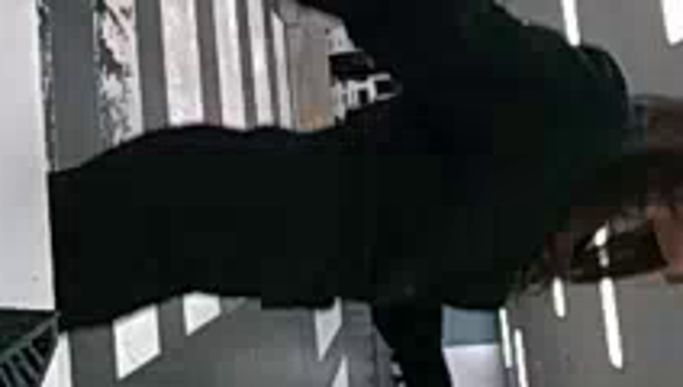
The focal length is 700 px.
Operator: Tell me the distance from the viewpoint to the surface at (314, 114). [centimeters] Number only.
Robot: 739.0
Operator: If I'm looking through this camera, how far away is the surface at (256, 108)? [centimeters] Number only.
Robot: 509.6
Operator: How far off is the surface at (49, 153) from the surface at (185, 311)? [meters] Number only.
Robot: 1.305
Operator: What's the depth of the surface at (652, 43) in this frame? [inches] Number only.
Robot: 178.3
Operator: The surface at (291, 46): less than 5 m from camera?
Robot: Nope.
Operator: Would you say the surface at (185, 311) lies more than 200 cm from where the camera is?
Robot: Yep.
